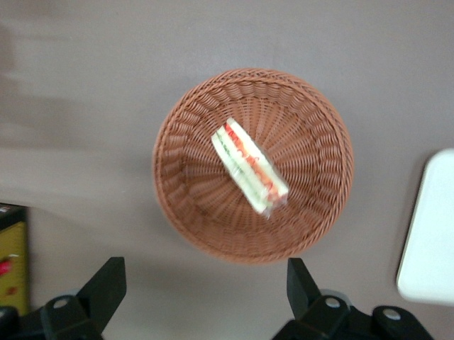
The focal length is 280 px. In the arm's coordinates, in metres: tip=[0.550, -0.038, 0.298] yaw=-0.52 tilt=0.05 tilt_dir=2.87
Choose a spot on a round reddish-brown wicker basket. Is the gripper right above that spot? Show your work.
Round reddish-brown wicker basket: pixel (289, 118)
Going straight down, the gripper lands at: (228, 175)
Offset right in the image ≈ 0.094 m
Offset up in the image ≈ 0.088 m
Image right, in the arm's axes = (cos(yaw), sin(yaw)) = (cos(-0.52), sin(-0.52)) = (0.868, -0.497)
Image up, in the arm's axes = (-sin(yaw), cos(yaw)) = (0.497, 0.868)
Move = offset right × image right + offset up × image up = 0.094 × (0.868, -0.497) + 0.088 × (0.497, 0.868) = (0.125, 0.030) m
Target = tip + move = (0.550, -0.038) + (0.125, 0.030) = (0.675, -0.008) m
Distance to move = √(0.125² + 0.030²) = 0.129 m
Lined up (within 0.02 m)? 0.129 ≥ 0.02, so no
